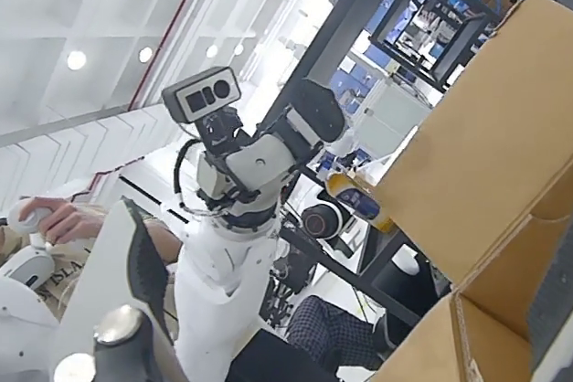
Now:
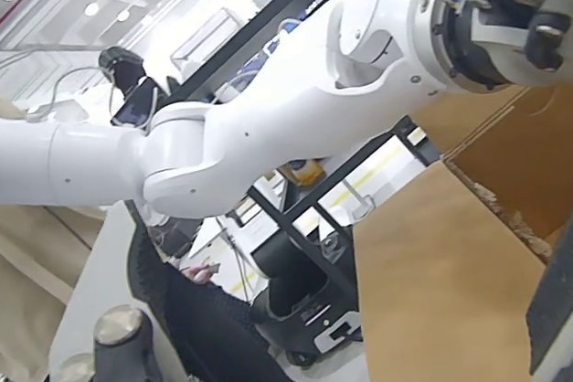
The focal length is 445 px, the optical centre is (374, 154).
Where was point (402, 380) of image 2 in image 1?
out of view
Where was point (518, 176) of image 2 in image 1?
out of view
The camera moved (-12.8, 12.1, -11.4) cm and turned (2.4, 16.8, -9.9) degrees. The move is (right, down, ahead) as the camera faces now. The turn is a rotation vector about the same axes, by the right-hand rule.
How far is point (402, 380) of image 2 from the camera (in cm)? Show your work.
Match in image 1: out of view, so can't triangulate
Estimated depth ≈ 25.2 cm
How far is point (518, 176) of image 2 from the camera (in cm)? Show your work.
Match in image 1: out of view, so can't triangulate
Estimated depth ≈ 51.0 cm
